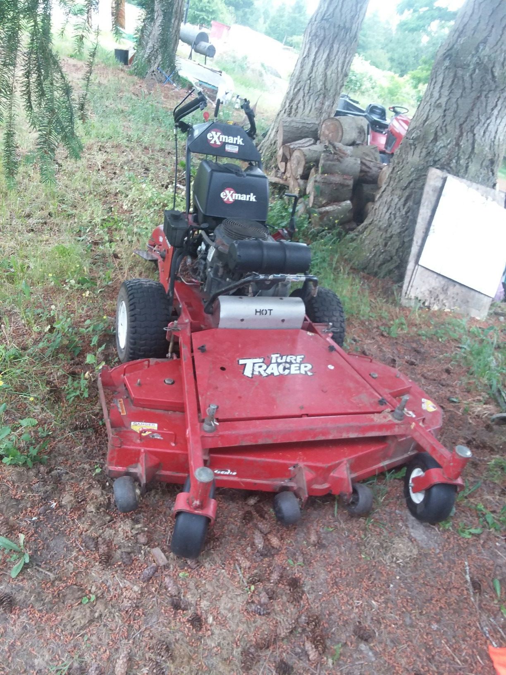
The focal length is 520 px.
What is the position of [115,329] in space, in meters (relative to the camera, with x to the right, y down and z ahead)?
(-1.00, -0.06, 3.78)

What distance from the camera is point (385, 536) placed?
266cm

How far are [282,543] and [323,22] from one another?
6.84 m

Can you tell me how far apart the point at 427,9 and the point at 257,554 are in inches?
755

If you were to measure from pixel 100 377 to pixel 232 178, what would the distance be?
1.61 meters

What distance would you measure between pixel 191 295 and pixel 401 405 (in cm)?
177

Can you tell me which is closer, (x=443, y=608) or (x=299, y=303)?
(x=443, y=608)

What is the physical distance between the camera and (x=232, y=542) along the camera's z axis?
8.28ft

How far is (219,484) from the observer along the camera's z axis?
2.52 metres

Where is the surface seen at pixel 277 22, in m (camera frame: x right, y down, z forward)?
(1.66, -21.61, 35.72)

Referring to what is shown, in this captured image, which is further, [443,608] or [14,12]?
[443,608]

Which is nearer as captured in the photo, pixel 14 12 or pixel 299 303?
pixel 14 12

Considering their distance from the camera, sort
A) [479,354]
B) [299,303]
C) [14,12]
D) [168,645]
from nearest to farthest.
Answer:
[14,12]
[168,645]
[299,303]
[479,354]

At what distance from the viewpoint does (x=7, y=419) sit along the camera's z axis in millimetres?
2949

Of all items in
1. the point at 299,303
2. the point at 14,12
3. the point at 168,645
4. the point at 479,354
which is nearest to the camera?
the point at 14,12

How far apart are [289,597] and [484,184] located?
434cm

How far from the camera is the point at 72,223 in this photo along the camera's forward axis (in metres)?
5.08

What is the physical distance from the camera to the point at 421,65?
24.4m

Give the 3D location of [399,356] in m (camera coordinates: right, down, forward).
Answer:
(1.23, 0.16, 4.35)

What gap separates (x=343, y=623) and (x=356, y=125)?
5551 mm

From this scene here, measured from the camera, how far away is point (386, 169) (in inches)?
220

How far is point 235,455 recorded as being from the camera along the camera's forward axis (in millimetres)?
2529

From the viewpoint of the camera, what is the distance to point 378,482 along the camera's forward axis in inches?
118
